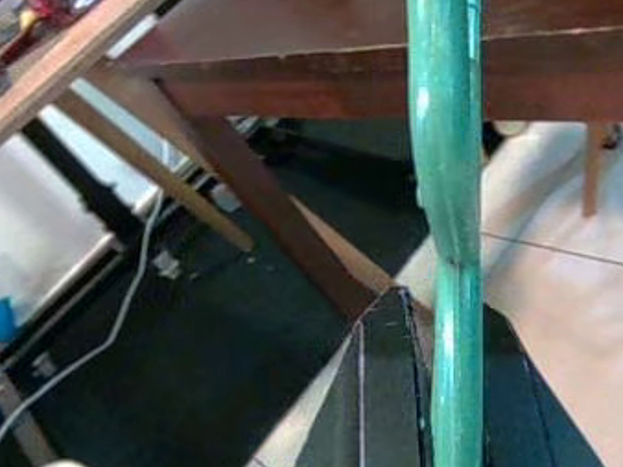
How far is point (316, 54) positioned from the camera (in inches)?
20.77

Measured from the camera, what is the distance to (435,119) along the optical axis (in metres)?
0.068

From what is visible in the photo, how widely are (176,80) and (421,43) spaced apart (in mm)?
719

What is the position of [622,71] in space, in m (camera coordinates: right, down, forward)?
(0.151, -0.079, 0.351)

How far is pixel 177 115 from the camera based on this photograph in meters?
0.813

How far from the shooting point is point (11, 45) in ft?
3.434

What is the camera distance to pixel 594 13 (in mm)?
354

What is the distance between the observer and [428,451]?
0.076 metres

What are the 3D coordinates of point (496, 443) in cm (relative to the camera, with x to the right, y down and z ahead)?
(1.9, 2.1, 7.5)

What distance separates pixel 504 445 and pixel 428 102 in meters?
0.035

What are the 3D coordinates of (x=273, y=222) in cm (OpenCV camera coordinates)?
(-4.5, -1.4, 92.3)

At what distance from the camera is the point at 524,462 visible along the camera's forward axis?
0.240 feet

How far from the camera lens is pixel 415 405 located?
0.080 m

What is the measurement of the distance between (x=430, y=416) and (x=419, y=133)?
0.028m

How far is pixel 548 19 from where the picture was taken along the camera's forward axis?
376 mm
